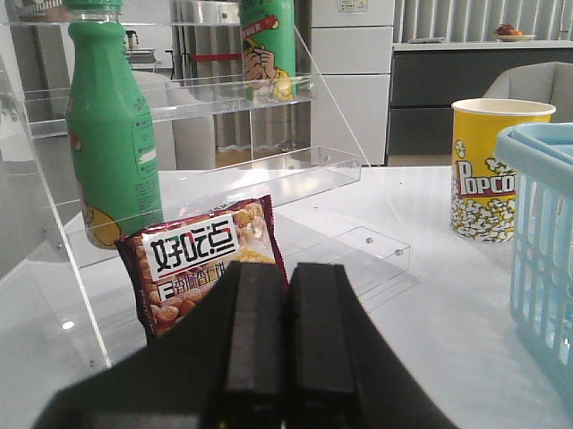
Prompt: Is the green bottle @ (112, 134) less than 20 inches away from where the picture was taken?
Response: Yes.

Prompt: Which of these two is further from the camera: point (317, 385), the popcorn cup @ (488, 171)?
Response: The popcorn cup @ (488, 171).

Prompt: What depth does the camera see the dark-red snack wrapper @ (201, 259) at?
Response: 14.3 inches.

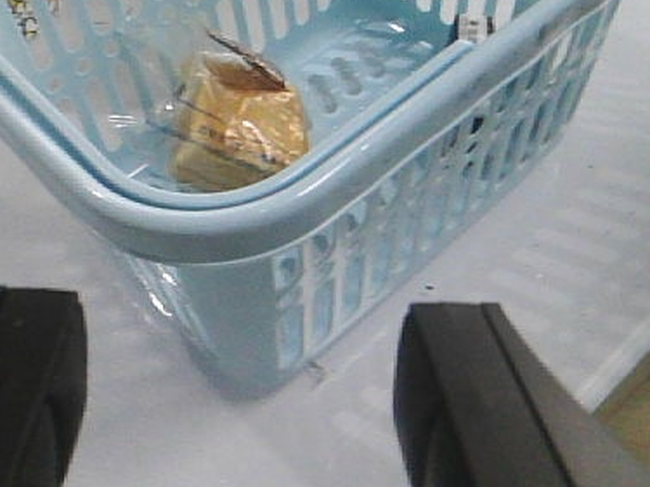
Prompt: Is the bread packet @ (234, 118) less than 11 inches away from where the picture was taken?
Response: No.

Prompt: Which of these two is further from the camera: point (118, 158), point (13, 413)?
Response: Point (118, 158).

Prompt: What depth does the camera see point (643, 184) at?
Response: 19.5 inches.

